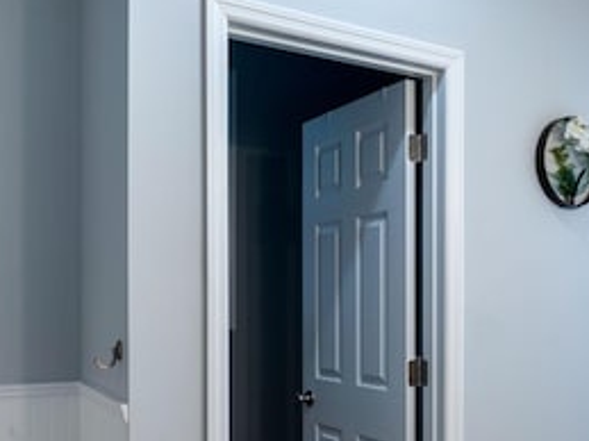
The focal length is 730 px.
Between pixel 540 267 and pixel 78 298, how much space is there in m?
1.52

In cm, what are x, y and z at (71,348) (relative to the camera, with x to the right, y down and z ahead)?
(-68, 41, 234)

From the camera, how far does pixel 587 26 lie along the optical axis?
8.63 ft

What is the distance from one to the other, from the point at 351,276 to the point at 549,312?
2.36ft

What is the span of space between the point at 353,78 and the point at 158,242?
6.16 ft

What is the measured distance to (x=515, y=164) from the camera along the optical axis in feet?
7.94

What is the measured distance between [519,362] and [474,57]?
102 centimetres

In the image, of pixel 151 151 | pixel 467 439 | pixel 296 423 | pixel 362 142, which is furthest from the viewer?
pixel 296 423

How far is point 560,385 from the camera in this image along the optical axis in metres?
2.44

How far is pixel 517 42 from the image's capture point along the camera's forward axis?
2.47 m

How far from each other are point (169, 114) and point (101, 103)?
1.08 feet

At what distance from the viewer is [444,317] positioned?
2.25 metres

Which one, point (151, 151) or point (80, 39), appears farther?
point (80, 39)

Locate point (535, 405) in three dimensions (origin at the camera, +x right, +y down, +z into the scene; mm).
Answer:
(830, 636, 2384)

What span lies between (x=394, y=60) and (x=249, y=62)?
5.20 ft

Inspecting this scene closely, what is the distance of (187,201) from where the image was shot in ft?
6.24

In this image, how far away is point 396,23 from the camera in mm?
2230

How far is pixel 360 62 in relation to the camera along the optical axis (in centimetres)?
221

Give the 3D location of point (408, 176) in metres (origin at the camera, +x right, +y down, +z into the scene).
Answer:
(0.38, -0.14, 2.37)

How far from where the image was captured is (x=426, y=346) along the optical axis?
230cm

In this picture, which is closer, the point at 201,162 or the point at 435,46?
the point at 201,162

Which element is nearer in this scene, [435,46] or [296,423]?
[435,46]

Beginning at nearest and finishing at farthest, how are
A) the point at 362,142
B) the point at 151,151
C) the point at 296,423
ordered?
the point at 151,151
the point at 362,142
the point at 296,423
